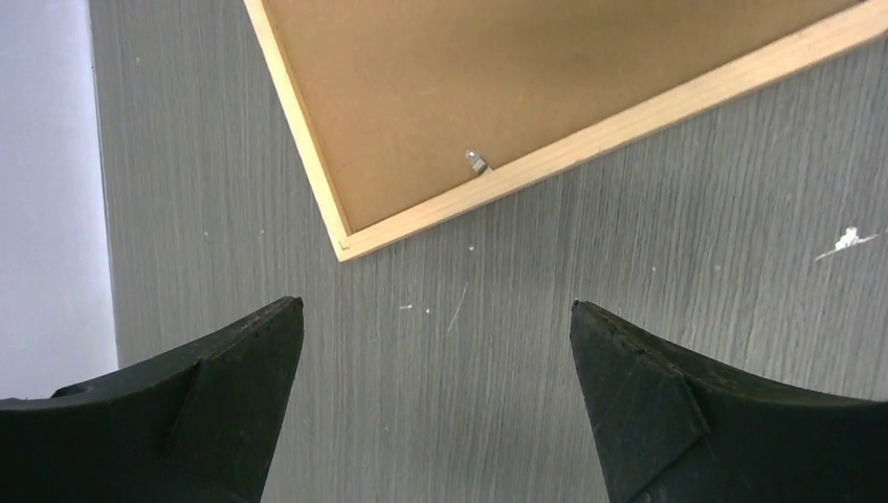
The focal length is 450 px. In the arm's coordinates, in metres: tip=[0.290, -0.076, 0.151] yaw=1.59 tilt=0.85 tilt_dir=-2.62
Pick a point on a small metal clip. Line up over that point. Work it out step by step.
Small metal clip: pixel (479, 165)
Spot straight below the gripper: (550, 253)
Error right in the picture ~ -0.044 m
Error up in the picture ~ 0.053 m
Picture right, in the arm's axes = (cos(yaw), sin(yaw)) = (cos(1.59), sin(1.59)) = (-0.019, 1.000)
Picture up, in the arm's axes = (-sin(yaw), cos(yaw)) = (-1.000, -0.019)
Move = error right * picture right + error up * picture up = -0.044 * (-0.019, 1.000) + 0.053 * (-1.000, -0.019) = (-0.052, -0.045) m
Goal = tip + move = (0.290, -0.076) + (-0.052, -0.045) = (0.238, -0.121) m
Distance to move = sqrt((-0.052)**2 + (-0.045)**2) = 0.069 m
Lined up before the move (within 0.02 m)? 0.069 >= 0.02, so no
